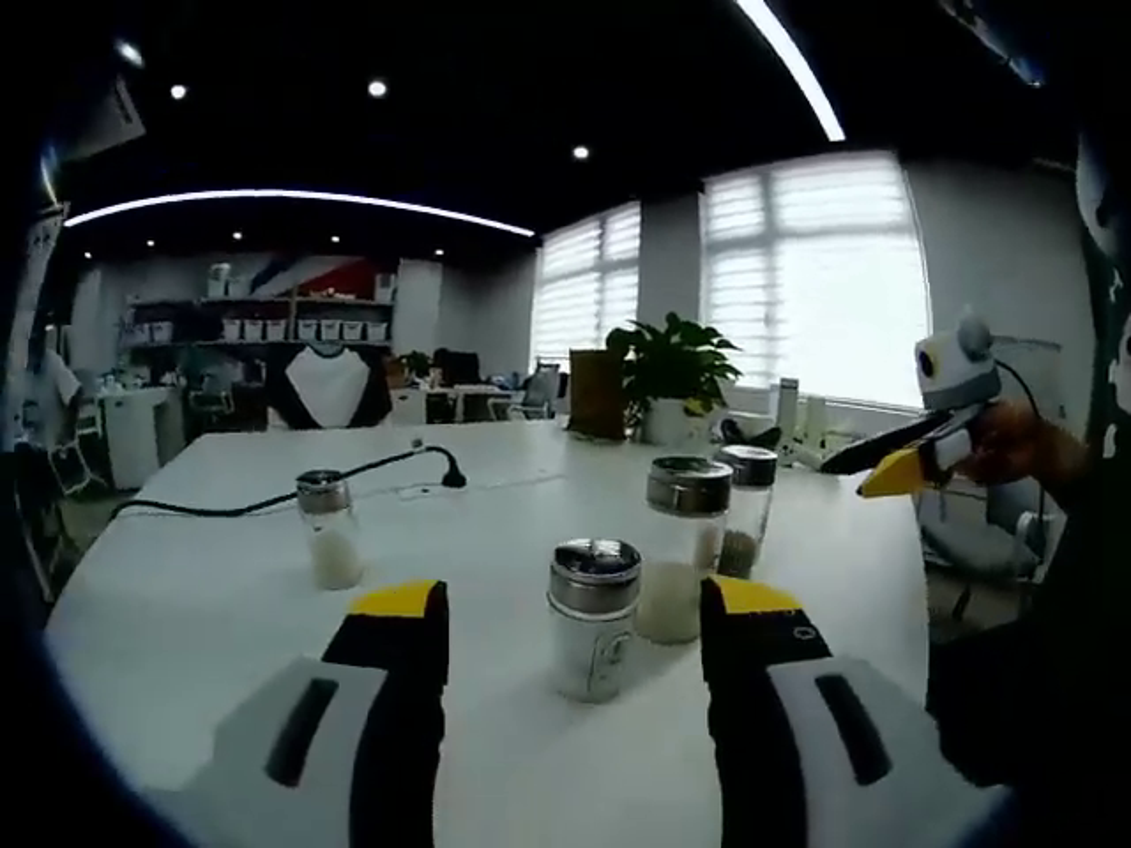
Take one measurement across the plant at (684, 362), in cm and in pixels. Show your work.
Real span: about 28.5 cm
Edge pixels: (622, 368), (726, 359)
Apparent span = sqrt((726 - 622)^2 + (368 - 359)^2) = 104 px
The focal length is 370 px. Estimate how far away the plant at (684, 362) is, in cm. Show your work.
Depth = focal length * real span / apparent span = 370 * 28.5 / 104 = 101.4 cm
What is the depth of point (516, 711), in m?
0.149
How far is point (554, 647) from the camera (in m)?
0.162
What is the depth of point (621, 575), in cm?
15.3
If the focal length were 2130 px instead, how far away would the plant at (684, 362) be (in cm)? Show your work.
Depth = focal length * real span / apparent span = 2130 * 28.5 / 104 = 583.7 cm
